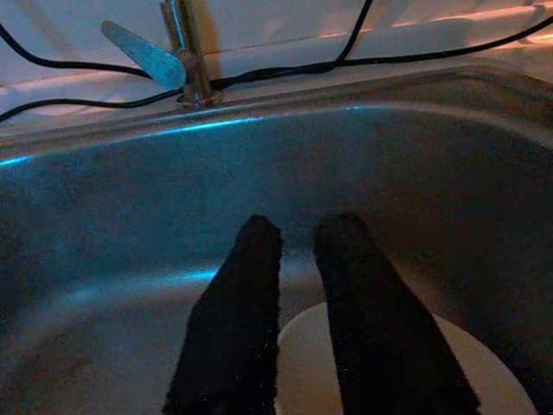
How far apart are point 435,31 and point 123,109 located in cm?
33.5

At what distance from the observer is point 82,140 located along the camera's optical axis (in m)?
0.312

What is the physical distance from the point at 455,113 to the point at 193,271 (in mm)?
276

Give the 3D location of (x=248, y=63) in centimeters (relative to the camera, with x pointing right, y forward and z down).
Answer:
(-2.8, 36.5, -14.7)

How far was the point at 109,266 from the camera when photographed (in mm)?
356

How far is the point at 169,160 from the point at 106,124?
72 mm

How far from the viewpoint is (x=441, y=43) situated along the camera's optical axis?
1.184 feet

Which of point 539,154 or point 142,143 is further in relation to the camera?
point 142,143

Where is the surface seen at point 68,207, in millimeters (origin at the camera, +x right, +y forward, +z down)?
(-194, 326, 4)

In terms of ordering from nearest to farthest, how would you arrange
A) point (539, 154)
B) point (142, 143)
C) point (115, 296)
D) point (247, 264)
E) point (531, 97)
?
1. point (247, 264)
2. point (539, 154)
3. point (531, 97)
4. point (142, 143)
5. point (115, 296)

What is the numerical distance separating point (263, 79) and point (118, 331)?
290 mm

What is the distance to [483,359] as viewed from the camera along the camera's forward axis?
0.231 metres

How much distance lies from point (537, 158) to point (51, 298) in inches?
16.57

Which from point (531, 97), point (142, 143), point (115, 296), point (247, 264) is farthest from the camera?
point (115, 296)

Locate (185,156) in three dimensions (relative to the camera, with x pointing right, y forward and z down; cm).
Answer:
(-8.1, 31.2, -4.2)

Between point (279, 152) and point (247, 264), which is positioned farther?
point (279, 152)

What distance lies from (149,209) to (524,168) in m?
0.298

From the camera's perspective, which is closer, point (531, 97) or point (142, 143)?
point (531, 97)

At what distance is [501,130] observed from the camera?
22.4cm

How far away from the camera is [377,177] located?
0.298m

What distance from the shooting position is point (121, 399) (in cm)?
28.1

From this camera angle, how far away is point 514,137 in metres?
0.216

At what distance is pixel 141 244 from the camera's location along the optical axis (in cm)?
35.0
